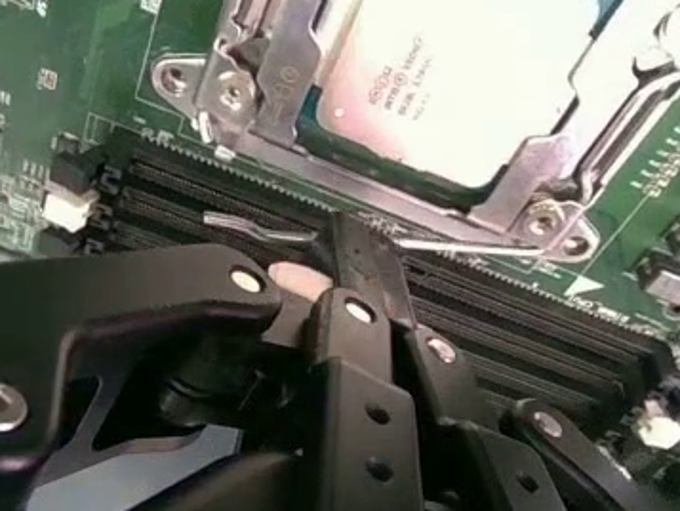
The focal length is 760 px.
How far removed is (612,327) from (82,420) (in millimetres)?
136

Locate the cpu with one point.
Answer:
(475, 48)

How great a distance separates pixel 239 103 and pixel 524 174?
0.195 ft

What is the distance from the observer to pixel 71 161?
15.1 centimetres

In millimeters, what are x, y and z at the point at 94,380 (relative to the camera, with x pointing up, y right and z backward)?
(-16, -31, -94)

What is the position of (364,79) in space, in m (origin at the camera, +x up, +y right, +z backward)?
(0.033, 0.005, -0.146)

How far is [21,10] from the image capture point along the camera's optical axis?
0.494ft

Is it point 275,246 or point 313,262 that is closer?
point 313,262

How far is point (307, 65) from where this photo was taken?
0.477ft

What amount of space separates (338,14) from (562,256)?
0.250 feet

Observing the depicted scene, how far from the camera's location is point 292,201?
172 mm

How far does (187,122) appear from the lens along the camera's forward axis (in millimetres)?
163

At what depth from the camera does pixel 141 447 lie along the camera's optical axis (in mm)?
107

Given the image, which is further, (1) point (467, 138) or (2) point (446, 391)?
(1) point (467, 138)

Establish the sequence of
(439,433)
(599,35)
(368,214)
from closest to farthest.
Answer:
(439,433), (599,35), (368,214)

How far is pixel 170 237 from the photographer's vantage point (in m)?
0.177

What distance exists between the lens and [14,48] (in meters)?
0.156

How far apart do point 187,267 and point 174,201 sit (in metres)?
0.065
